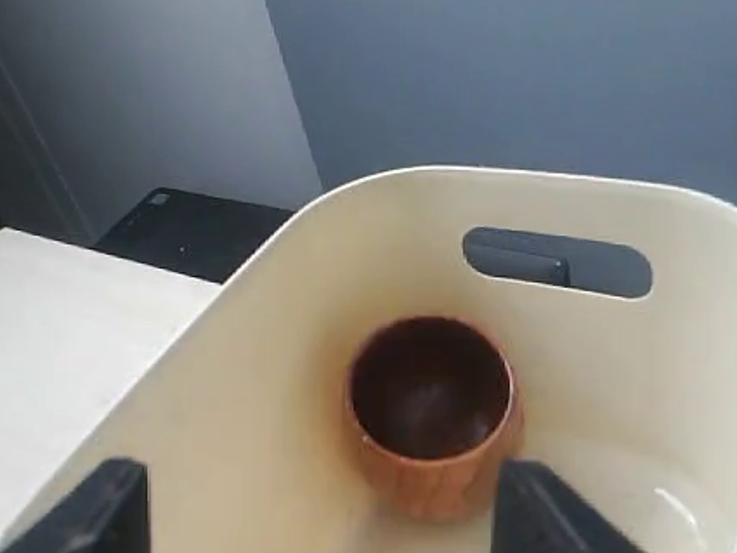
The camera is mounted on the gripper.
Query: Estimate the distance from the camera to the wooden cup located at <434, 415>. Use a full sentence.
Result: The wooden cup located at <434, 415> has a depth from the camera of 38.5 cm.
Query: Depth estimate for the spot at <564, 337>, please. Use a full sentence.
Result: Relative to the camera, the spot at <564, 337> sits at a depth of 35.1 cm.
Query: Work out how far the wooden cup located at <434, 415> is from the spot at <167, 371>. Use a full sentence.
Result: The real-world distance between the wooden cup located at <434, 415> and the spot at <167, 371> is approximately 14.4 cm.
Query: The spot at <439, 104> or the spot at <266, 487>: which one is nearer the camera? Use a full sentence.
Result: Looking at the spot at <439, 104> and the spot at <266, 487>, the camera sits closer to the spot at <266, 487>.
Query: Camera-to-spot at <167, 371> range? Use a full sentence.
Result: From the lens, the spot at <167, 371> is about 28.3 cm away.
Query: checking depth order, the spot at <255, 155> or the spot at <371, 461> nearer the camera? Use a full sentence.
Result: Of the spot at <371, 461> and the spot at <255, 155>, the one nearer the lens is the spot at <371, 461>.
